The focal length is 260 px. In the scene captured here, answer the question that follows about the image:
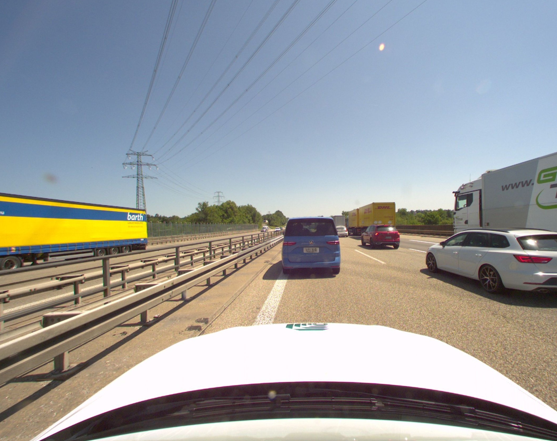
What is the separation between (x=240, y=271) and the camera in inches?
342

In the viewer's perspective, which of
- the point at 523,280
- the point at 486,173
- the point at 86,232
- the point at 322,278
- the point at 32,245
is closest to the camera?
the point at 523,280

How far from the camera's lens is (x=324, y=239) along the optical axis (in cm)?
771

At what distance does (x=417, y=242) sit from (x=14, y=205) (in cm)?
2615

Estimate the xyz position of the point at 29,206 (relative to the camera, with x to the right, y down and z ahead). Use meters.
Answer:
(-13.73, -0.74, 15.81)

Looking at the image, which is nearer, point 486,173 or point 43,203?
point 486,173

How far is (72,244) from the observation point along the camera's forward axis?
18149mm

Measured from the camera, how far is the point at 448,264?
6.90 metres

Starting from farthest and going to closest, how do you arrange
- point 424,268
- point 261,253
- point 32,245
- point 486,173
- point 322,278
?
point 32,245
point 261,253
point 486,173
point 424,268
point 322,278

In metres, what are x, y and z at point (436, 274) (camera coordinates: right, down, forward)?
(4.87, 1.64, 7.38)

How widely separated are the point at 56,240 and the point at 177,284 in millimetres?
17094

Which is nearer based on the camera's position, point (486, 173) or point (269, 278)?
point (269, 278)

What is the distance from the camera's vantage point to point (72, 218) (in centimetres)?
1837

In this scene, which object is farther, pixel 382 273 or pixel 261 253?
pixel 261 253

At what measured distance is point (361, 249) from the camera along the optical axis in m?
16.1

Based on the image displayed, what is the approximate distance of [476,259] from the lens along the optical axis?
224 inches

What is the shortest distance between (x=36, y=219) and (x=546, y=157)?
78.2 ft

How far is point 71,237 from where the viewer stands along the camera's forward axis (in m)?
18.2

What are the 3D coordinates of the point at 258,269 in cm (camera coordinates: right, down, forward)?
(-63, 170, 903)

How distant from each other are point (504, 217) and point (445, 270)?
4.16 metres

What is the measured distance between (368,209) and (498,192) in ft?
66.3

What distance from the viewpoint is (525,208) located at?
7.89 meters

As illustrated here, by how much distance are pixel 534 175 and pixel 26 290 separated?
1309 cm
